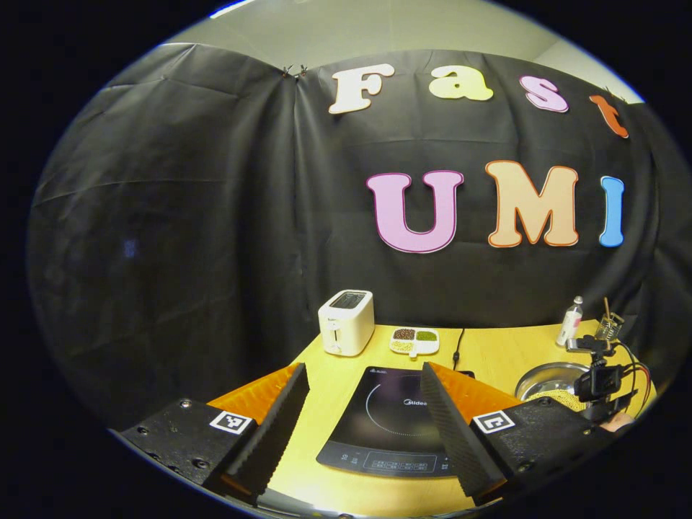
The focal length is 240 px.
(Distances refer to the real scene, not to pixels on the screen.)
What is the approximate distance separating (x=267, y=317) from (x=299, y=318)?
0.533 ft

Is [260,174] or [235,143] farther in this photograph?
[260,174]

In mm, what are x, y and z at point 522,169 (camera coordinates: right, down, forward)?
(532, -322, 503)

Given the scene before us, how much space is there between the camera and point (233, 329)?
2.056 ft

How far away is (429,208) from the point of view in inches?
26.36

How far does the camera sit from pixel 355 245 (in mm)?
802

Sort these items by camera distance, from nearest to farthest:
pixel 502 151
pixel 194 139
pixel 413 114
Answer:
1. pixel 194 139
2. pixel 502 151
3. pixel 413 114

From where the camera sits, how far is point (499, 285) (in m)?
0.624

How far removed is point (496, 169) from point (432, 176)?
21.0 centimetres

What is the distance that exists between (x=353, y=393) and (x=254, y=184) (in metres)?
0.742

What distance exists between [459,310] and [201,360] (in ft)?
2.734

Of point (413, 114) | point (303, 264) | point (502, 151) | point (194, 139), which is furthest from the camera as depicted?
point (303, 264)

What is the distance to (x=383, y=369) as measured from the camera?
496 millimetres

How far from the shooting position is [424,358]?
58.1 cm

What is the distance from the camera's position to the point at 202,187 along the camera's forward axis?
0.505 metres

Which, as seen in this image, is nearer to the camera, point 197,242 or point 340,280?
point 197,242

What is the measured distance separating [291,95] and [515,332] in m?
1.397

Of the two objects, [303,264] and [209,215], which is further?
[303,264]

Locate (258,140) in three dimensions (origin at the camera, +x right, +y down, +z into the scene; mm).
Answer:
(-313, -464, 662)

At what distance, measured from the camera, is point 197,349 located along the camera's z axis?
495mm

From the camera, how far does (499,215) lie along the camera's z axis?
22.54 inches

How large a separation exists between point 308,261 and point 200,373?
1.988 feet

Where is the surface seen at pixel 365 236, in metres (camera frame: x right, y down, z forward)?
(0.065, -0.091, 0.782)
